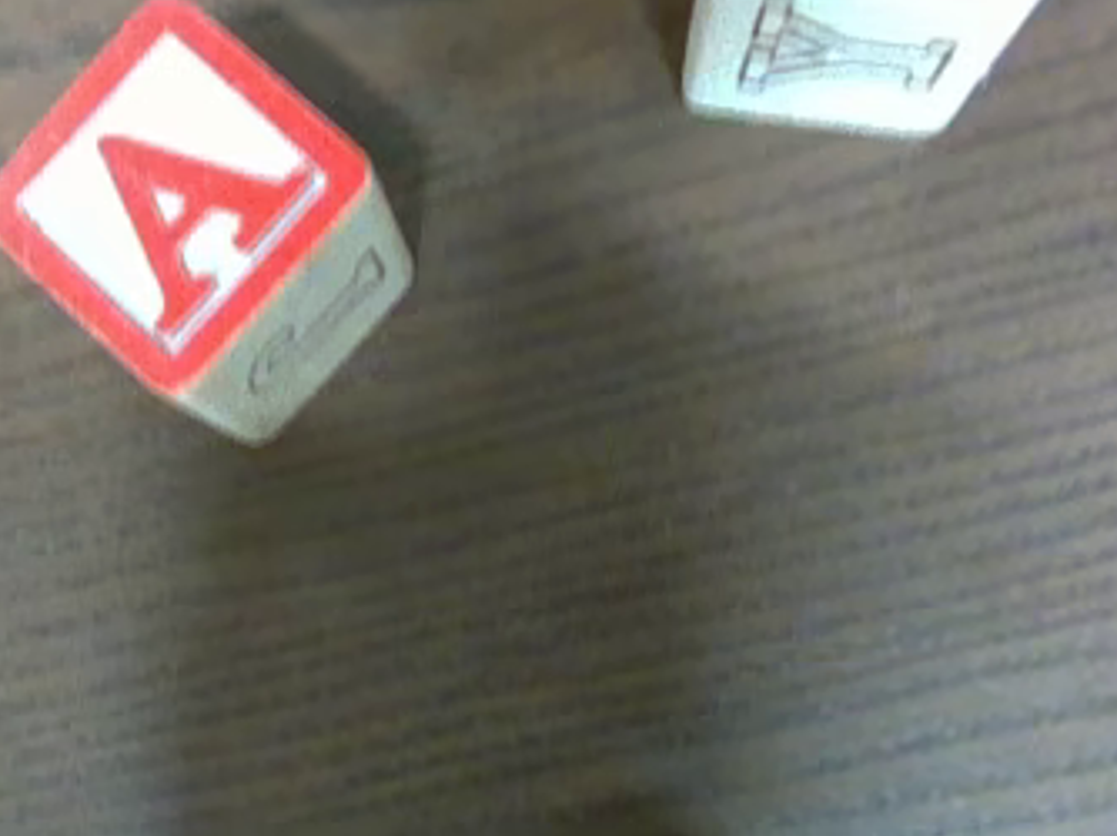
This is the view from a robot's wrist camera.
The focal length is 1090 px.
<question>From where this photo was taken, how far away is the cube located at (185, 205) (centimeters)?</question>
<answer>10 centimeters</answer>
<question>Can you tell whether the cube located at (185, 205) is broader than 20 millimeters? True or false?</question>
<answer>true</answer>
